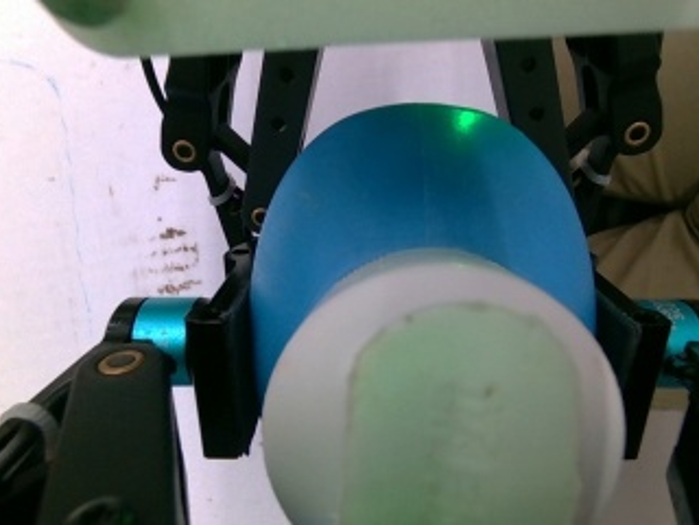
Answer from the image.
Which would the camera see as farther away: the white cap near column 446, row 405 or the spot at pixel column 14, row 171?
The spot at pixel column 14, row 171
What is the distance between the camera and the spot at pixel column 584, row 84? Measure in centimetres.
11.1 centimetres
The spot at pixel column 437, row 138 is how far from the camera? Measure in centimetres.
6.3 centimetres
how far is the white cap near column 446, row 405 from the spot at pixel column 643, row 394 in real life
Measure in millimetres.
45 millimetres
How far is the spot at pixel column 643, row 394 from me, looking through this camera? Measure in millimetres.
76 millimetres
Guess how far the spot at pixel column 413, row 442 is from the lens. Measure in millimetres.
52 millimetres
